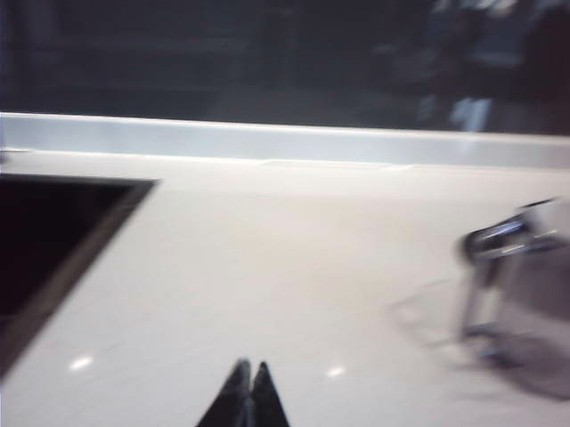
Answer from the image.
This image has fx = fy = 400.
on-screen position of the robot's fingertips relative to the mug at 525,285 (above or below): below
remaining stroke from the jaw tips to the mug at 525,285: 12.5 centimetres
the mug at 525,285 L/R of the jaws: right
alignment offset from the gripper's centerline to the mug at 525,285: 14.5 centimetres right / 7.2 centimetres down
